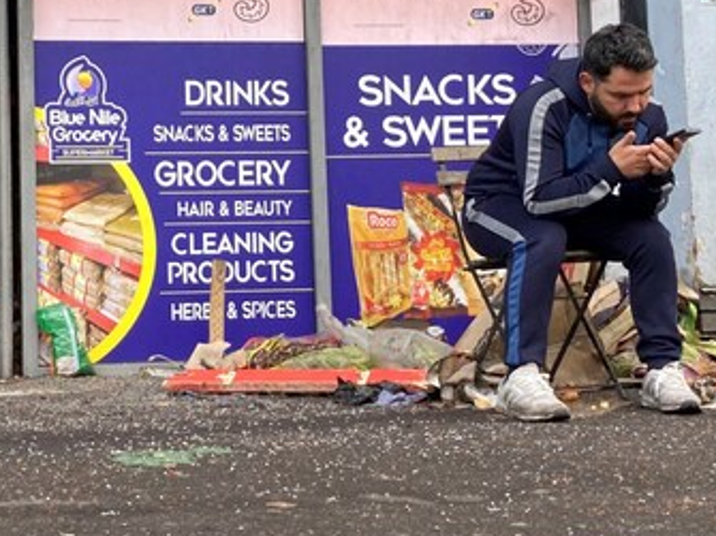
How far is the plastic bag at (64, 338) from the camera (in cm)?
728.1
